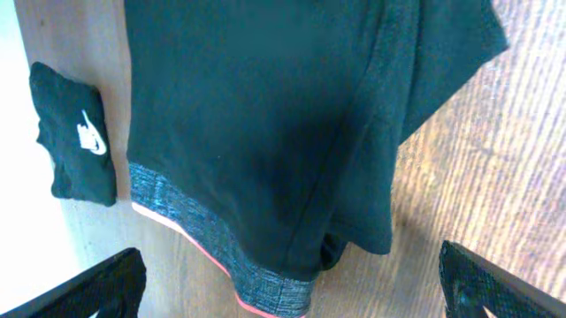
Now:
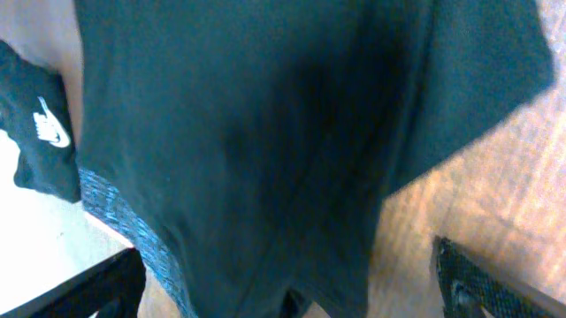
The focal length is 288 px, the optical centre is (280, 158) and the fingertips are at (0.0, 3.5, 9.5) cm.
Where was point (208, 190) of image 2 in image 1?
[255, 159]
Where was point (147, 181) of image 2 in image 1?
[198, 163]
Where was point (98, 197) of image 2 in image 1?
[146, 187]
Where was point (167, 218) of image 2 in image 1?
[218, 190]
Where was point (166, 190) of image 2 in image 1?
[217, 166]
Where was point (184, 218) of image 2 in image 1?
[235, 185]
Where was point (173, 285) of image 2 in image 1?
[222, 251]
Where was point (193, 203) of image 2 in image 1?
[243, 169]
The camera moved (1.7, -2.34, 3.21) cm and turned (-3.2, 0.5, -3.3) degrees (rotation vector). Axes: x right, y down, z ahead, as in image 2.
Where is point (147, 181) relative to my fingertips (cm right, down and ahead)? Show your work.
Same point in image 1: (198, 163)
Lens distortion: small
With the camera's turn undone = (198, 163) rotated by (3.2, -0.5, 3.3) degrees = (196, 142)
Shift in x = 196 − 147 = 49 px
Pixels from centre = 196 − 280 = -84 px
Depth = (focal length × move right − pixels from centre × move ahead) ÷ shift = (288 × 1.7 − (-84) × 3.21) ÷ 49 = (489.6 − (-269.64)) ÷ 49 = 759.24 ÷ 49 = 15.5 cm
Right of the camera = (x − centre x) × depth ÷ focal length = (147 − 280) × 15.5 ÷ 288 = -7.2 cm
Down from the camera = (y − centre y) × depth ÷ focal length = (181 − 158) × 15.5 ÷ 288 = 1.2 cm
Offset = (right, down, depth) − fingertips = (-7.2, 1.2, 15.5) − (0.0, 3.5, 9.5) = (-7.2, -2.3, 6.0) cm
Is that point where the fingertips would close? no
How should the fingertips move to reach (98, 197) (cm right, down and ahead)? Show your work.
Same point in image 1: (146, 187)
Lens distortion: small
With the camera's turn undone = (146, 187) rotated by (3.2, -0.5, 3.3) degrees = (142, 163)
Shift in x = 142 − 98 = 44 px
Pixels from centre = 142 − 280 = -138 px
Depth = (focal length × move right − pixels from centre × move ahead) ÷ shift = (288 × 1.7 − (-138) × 3.21) ÷ 44 = (489.6 − (-442.98)) ÷ 44 = 932.58 ÷ 44 = 21.2 cm
Right of the camera = (x − centre x) × depth ÷ focal length = (98 − 280) × 21.2 ÷ 288 = -13.4 cm
Down from the camera = (y − centre y) × depth ÷ focal length = (197 − 158) × 21.2 ÷ 288 = 2.9 cm
Offset = (right, down, depth) − fingertips = (-13.4, 2.9, 21.2) − (0.0, 3.5, 9.5) = (-13.4, -0.6, 11.7) cm
Is that point where the fingertips would close? no
